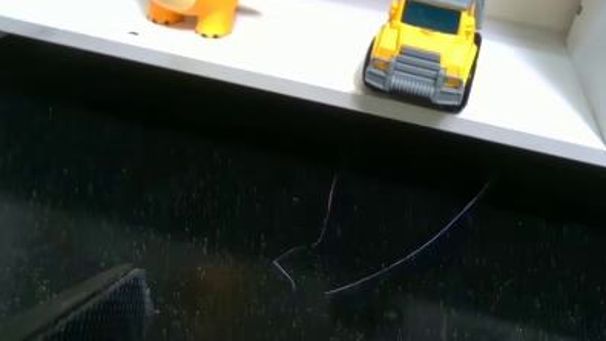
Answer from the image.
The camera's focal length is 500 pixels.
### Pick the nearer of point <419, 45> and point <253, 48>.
Point <419, 45>

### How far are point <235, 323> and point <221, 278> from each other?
33 millimetres

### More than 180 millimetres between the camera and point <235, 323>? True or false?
True

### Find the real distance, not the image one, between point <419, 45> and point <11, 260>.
261 millimetres

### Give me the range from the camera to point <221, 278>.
304 millimetres

